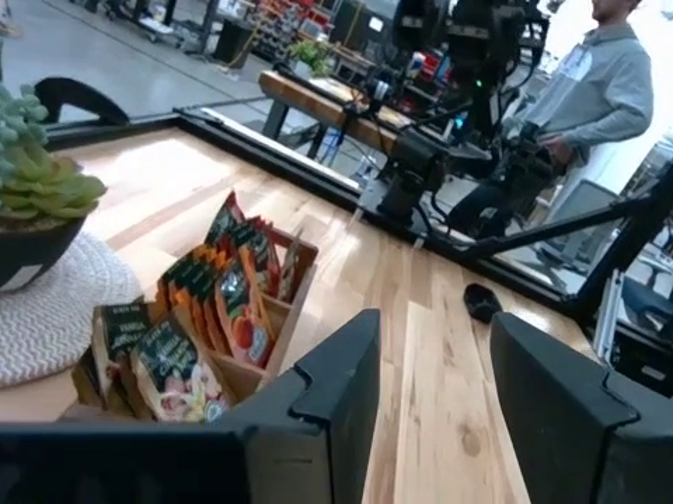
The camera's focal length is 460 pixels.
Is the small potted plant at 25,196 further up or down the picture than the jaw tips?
Up
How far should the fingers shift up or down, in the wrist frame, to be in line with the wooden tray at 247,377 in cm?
Down by 10.5 centimeters
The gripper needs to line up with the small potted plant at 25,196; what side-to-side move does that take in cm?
Left by 22.9 centimeters
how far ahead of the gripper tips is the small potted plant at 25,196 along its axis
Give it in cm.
15.8 centimeters
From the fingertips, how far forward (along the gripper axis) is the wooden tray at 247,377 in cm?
13.2 centimeters
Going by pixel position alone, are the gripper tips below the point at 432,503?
No
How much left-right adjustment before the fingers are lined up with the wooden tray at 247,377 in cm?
Left by 10.4 centimeters
